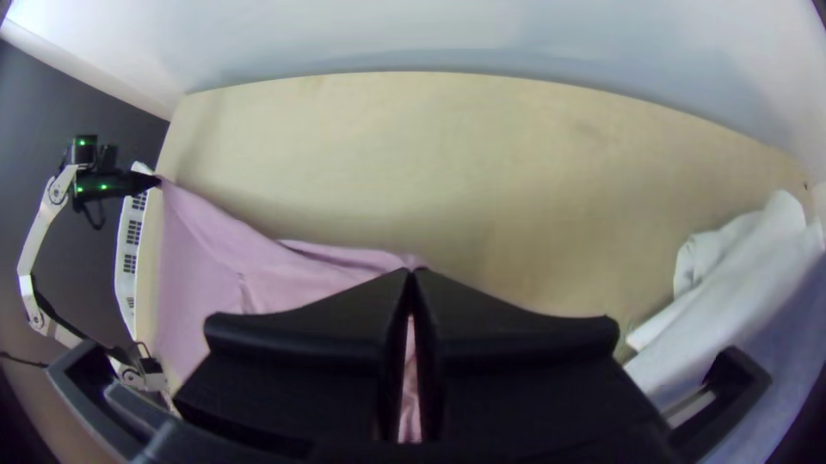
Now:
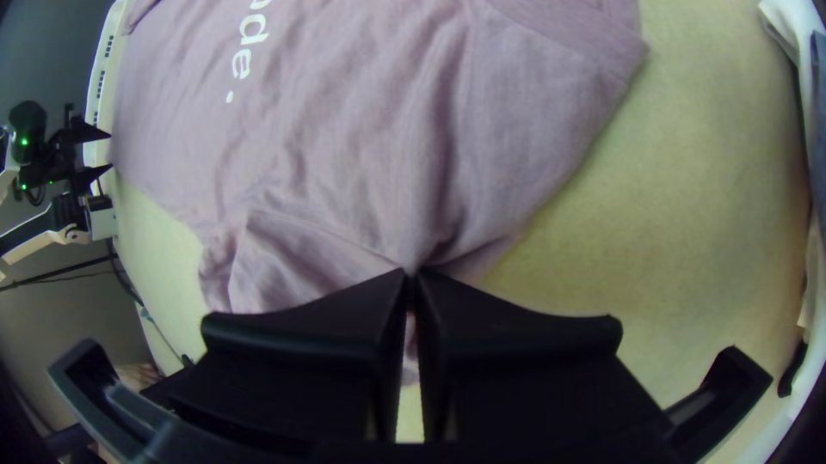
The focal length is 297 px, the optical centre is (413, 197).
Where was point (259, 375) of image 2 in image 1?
on the gripper
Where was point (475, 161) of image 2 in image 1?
out of view
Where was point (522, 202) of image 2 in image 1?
out of view
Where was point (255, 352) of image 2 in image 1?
on the gripper
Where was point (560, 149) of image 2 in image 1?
out of view
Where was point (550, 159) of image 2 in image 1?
out of view
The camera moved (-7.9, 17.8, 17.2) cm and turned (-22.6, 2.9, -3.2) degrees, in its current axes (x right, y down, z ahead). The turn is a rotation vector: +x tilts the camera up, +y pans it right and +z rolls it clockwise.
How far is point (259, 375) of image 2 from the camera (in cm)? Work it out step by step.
In image 1: it moves with the camera, so can't triangulate
Estimated depth ≈ 3.4 cm
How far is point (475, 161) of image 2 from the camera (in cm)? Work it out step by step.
In image 1: out of view, so can't triangulate
Estimated depth ≈ 10.0 cm
